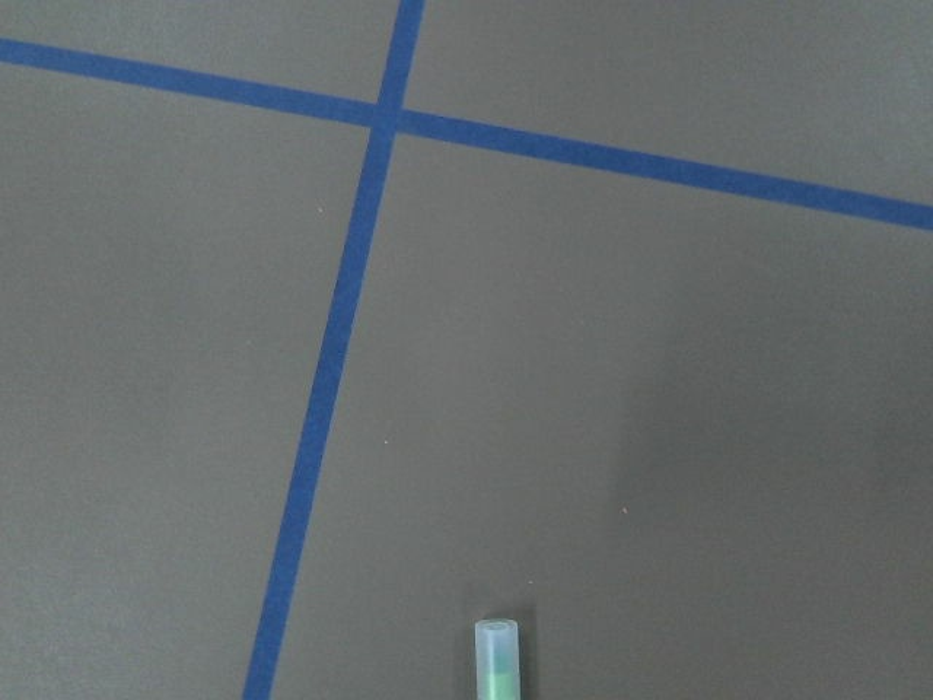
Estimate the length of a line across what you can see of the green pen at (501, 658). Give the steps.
Real span: about 1.5 cm
Opposite edges: (475, 660), (518, 658)
Span in the image = sqrt((518 - 475)^2 + (660 - 658)^2) = 43 px
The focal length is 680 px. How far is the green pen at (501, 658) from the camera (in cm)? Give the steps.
Distance = focal length * real span / span in the image = 680 * 1.5 / 43 = 23.7 cm
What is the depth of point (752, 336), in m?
0.26
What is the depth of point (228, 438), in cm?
26.5
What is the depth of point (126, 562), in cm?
26.2
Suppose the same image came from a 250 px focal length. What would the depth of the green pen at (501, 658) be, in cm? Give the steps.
Distance = focal length * real span / span in the image = 250 * 1.5 / 43 = 8.7 cm
